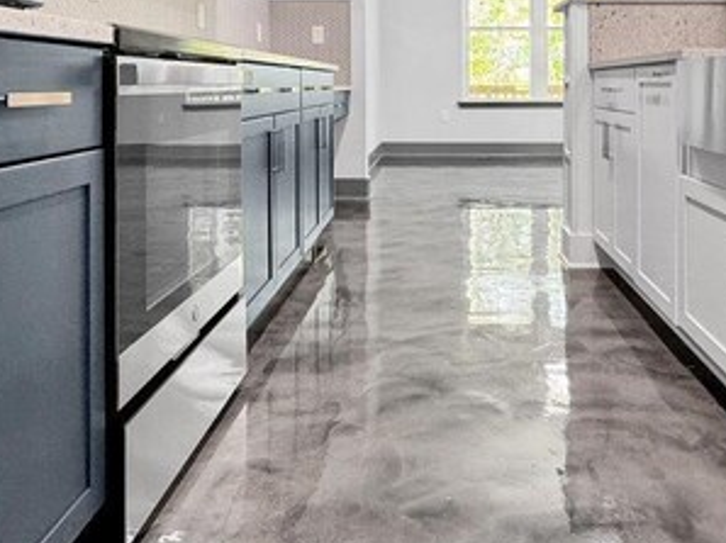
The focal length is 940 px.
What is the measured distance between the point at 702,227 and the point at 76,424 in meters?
1.71

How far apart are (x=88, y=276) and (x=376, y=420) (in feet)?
3.54

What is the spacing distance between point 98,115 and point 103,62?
0.32 feet

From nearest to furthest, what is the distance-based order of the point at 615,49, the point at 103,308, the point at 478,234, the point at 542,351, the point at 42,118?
the point at 42,118 → the point at 103,308 → the point at 542,351 → the point at 615,49 → the point at 478,234

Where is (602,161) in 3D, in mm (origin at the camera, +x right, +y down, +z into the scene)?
(1073, -491, 4129)

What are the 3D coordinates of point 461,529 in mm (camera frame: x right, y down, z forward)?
(192, 495, 1832)

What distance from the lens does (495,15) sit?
432 inches

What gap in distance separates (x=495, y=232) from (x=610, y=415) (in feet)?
10.9

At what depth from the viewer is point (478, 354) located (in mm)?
3059

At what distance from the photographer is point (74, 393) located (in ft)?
5.06

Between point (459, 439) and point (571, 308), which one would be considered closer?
point (459, 439)

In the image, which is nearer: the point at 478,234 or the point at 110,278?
the point at 110,278

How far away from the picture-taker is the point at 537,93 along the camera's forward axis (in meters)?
11.0

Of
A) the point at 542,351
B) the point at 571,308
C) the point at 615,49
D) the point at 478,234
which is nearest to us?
the point at 542,351

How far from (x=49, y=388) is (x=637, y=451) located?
4.48ft

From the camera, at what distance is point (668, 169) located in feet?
9.48

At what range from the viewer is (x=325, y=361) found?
3025 millimetres

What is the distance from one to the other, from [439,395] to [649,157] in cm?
119

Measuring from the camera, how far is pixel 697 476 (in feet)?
6.73

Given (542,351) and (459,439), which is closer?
(459,439)

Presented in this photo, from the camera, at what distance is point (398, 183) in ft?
29.1

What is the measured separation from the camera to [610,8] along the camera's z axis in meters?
4.35

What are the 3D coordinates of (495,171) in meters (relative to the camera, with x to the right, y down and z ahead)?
(1.42, -1.07, 9.94)
